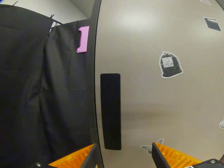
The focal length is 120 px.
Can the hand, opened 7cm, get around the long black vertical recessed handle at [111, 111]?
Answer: yep
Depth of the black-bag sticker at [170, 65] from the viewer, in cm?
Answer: roughly 18.5cm
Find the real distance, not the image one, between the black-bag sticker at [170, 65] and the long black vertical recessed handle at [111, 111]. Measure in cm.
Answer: roughly 13.8cm
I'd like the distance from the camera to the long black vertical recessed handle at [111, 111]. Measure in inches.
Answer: roughly 7.8in
